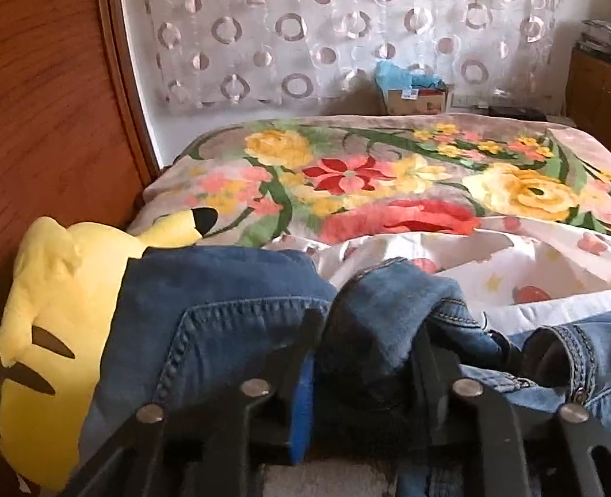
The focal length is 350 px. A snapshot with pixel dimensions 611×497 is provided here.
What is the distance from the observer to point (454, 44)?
1.449 metres

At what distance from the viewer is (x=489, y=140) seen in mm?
971

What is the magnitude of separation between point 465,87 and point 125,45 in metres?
1.604

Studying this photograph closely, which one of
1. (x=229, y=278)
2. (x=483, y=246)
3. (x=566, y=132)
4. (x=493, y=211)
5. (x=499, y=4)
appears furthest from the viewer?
(x=499, y=4)

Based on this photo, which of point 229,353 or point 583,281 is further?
point 583,281

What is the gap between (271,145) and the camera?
3.345 feet

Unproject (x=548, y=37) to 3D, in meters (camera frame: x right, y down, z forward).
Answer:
(1.245, -1.130, 1.292)

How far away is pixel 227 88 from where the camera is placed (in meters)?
1.684

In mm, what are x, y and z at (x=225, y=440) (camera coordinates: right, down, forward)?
(-18, 39, 63)

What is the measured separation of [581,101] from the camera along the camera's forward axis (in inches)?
54.75

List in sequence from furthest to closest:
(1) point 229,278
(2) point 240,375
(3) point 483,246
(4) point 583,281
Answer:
(3) point 483,246 → (4) point 583,281 → (1) point 229,278 → (2) point 240,375

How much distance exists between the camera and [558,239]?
0.458 metres

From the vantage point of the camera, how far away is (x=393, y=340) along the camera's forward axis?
0.098 metres

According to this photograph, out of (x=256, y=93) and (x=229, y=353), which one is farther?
(x=256, y=93)

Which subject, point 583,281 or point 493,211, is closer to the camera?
point 583,281

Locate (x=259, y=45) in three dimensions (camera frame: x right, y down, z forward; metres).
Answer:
(-0.259, -0.983, 1.527)

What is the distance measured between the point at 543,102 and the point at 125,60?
2.027 m

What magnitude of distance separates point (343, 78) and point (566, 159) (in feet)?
3.809

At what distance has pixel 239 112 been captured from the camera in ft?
5.820

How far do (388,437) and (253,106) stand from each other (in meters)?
1.854

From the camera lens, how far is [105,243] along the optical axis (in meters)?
0.430

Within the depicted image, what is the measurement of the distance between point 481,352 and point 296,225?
64.9 cm

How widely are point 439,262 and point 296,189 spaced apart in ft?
1.465
